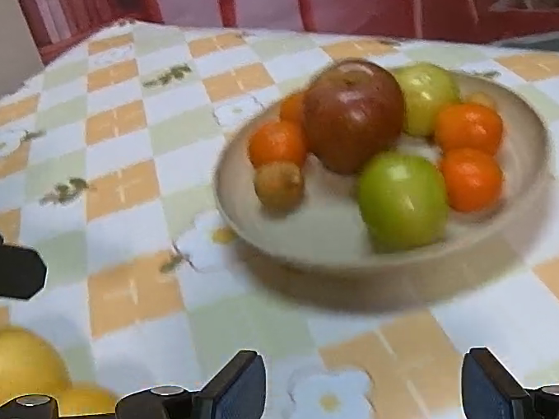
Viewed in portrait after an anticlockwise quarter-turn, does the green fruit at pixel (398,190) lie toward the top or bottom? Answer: Top.
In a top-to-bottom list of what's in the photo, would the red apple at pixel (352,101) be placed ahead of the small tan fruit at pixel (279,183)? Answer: Yes.
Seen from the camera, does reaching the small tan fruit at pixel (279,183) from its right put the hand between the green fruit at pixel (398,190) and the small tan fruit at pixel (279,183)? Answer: Yes.
